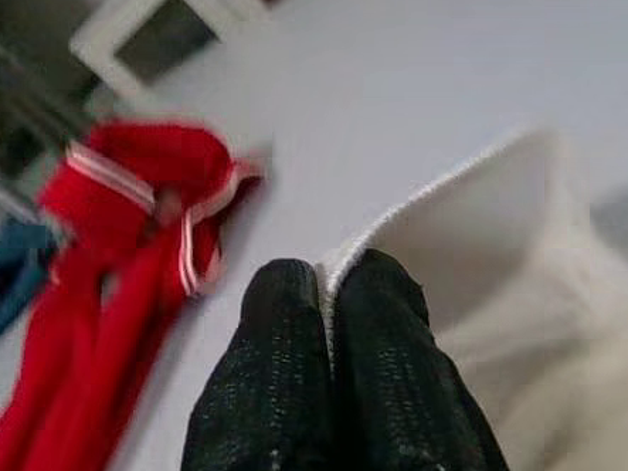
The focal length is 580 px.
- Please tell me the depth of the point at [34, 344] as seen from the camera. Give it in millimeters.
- Close to 363 millimeters.
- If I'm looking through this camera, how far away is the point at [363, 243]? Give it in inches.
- Maybe 4.0 inches.
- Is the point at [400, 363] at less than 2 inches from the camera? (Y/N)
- N
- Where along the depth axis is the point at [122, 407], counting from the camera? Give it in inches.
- I'd estimate 12.4 inches.
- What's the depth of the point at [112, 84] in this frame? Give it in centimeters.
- It's about 126.6 centimeters away.
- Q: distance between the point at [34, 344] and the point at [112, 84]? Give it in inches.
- The distance is about 40.7 inches.
